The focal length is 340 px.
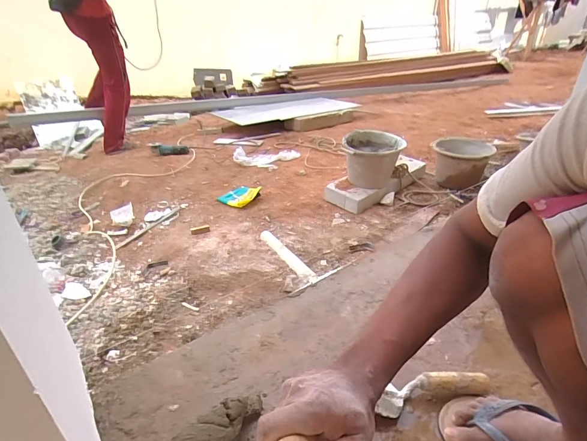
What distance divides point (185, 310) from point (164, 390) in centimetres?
48.5

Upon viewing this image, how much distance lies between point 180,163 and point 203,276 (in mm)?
1197

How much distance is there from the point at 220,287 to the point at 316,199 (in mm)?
702

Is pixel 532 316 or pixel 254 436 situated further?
pixel 254 436

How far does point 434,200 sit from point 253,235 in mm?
890

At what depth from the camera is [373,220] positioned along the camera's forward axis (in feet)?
4.860

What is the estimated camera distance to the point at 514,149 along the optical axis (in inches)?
89.48

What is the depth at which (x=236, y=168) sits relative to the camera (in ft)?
6.936

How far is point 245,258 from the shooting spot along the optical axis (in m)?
1.265

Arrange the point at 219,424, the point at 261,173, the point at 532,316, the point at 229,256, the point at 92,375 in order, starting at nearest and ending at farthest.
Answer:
1. the point at 532,316
2. the point at 219,424
3. the point at 92,375
4. the point at 229,256
5. the point at 261,173

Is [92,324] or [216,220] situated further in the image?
[216,220]

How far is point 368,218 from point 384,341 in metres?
1.175

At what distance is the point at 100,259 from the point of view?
1.441 m

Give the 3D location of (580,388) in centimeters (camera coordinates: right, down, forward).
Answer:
(24.4, 14.2, 29.3)

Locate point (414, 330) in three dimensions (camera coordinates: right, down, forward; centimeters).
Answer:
(12.9, 11.7, 36.9)

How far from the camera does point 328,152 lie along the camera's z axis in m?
2.320

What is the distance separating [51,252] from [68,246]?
6.5 cm

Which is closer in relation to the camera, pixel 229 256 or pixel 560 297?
pixel 560 297

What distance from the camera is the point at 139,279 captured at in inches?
50.11

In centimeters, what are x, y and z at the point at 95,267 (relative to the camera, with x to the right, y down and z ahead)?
(-79.1, 18.9, 138.0)

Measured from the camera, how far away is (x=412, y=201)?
162.3 cm

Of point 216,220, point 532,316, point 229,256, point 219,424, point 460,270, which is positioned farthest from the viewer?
point 216,220

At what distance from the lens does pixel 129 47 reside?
96.33 inches
